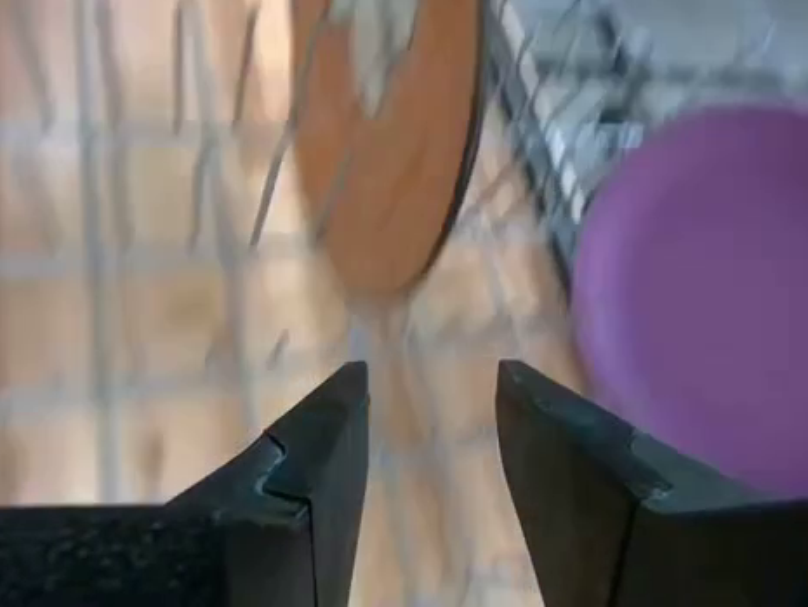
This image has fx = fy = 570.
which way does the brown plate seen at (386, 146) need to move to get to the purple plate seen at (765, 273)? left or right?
right
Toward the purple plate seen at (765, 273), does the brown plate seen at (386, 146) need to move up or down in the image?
down
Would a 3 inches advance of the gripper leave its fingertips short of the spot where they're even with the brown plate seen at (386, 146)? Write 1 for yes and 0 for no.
1
